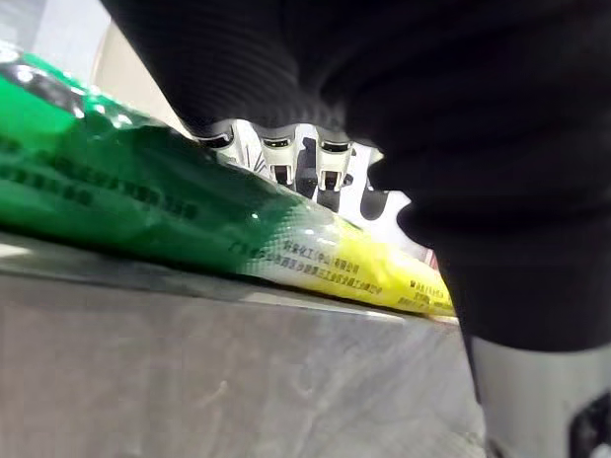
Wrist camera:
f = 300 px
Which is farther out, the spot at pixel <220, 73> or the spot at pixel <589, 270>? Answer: the spot at pixel <220, 73>
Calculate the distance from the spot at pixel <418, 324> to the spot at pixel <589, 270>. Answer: 6.3 centimetres
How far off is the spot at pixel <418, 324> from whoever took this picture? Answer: 9.8 centimetres
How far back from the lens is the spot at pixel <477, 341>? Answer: 5.7 centimetres
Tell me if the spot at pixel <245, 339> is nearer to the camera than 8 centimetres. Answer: yes
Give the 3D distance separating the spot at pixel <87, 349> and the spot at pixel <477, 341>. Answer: 6.8 centimetres
